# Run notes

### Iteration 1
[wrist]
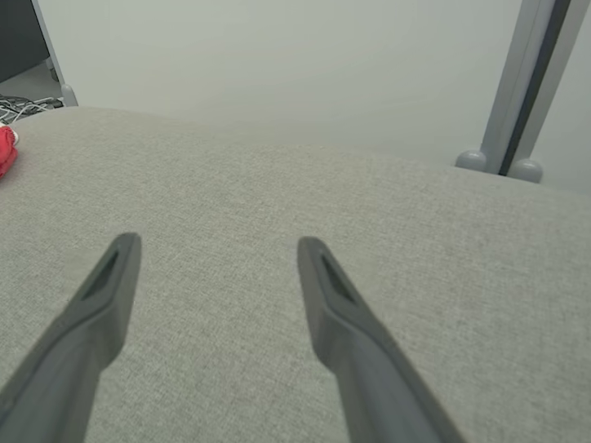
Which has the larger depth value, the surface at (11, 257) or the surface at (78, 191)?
the surface at (78, 191)
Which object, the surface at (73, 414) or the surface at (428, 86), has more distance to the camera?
the surface at (428, 86)

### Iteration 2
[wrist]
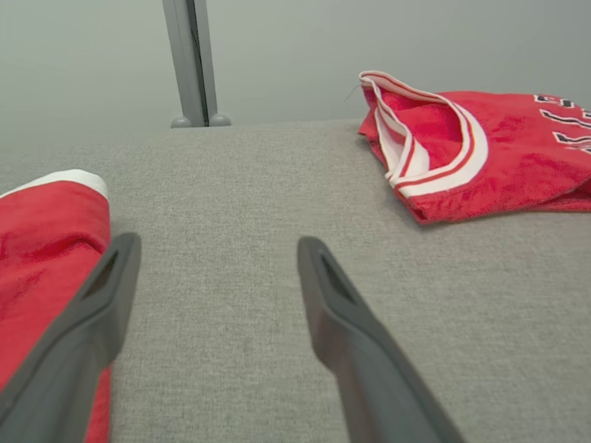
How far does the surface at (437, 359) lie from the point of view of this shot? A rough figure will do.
about 21 cm
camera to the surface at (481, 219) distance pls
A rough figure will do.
about 29 cm
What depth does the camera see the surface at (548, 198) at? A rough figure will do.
about 30 cm
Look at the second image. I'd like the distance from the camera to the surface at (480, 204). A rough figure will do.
about 29 cm
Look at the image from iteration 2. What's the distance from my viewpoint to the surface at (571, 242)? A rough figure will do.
about 28 cm

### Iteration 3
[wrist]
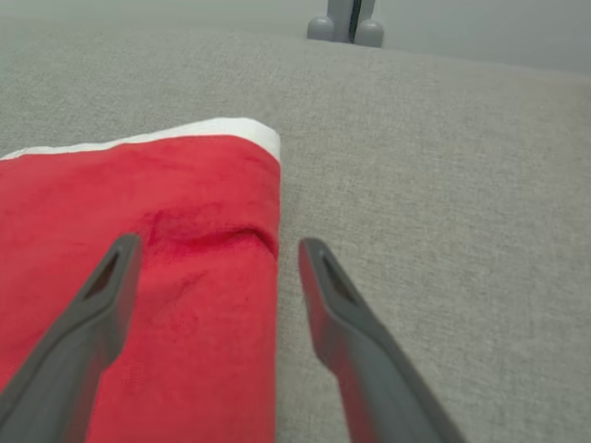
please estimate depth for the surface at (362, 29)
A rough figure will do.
about 59 cm
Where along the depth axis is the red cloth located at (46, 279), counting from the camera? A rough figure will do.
about 15 cm
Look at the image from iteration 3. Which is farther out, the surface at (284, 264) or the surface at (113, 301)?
the surface at (284, 264)
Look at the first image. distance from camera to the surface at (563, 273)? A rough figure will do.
about 26 cm
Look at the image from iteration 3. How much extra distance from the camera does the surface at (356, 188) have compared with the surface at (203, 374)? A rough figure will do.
about 9 cm
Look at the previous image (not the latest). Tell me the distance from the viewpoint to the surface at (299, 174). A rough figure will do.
about 33 cm
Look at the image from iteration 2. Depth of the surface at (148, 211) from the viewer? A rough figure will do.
about 29 cm
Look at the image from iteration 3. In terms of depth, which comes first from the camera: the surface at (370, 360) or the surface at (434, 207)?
the surface at (370, 360)
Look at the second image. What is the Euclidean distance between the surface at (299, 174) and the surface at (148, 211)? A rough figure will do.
about 12 cm
